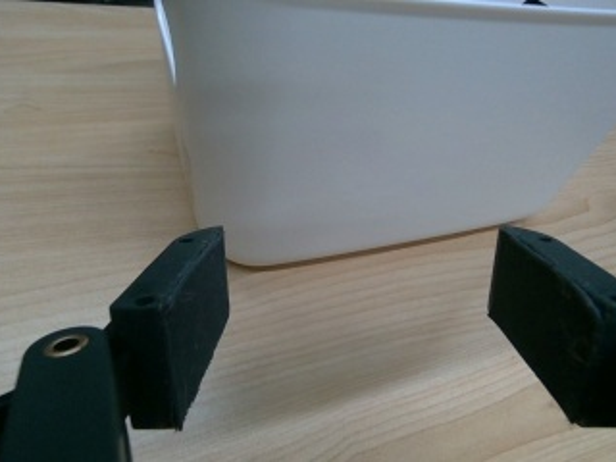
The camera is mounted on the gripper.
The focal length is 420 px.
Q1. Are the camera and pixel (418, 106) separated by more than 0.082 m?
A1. Yes.

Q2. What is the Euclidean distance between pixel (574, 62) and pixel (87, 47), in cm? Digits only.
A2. 36.7

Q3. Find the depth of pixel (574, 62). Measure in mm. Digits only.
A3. 174

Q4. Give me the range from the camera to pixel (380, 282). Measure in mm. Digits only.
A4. 242

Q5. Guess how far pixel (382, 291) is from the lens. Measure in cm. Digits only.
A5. 23.8

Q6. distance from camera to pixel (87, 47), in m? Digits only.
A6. 0.362

